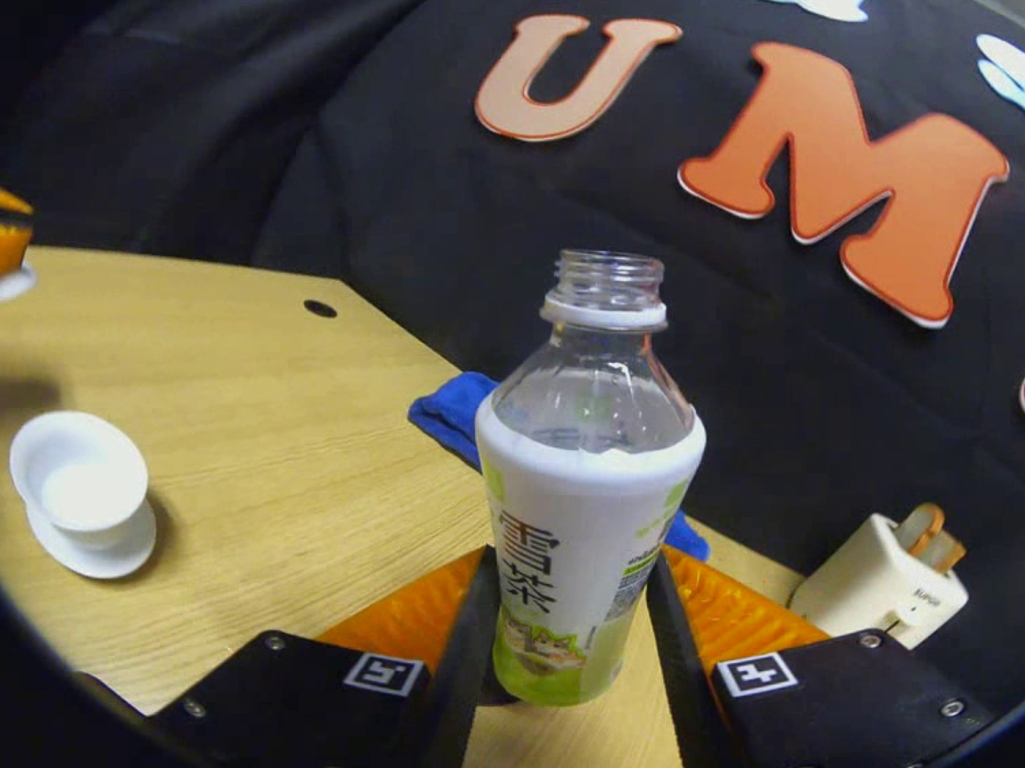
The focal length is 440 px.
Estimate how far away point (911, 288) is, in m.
0.34
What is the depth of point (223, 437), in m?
0.25
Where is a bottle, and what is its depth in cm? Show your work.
Location: (587, 423)
Edge pixels: (486, 483), (697, 467)
Span in the image = √((697 - 486)² + (483 - 467)²) = 212 px
Actual span ≈ 4.7 cm
Depth = focal length · actual span / span in the image = 440 · 4.7 / 212 = 9.8 cm
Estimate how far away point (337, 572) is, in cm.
21.1
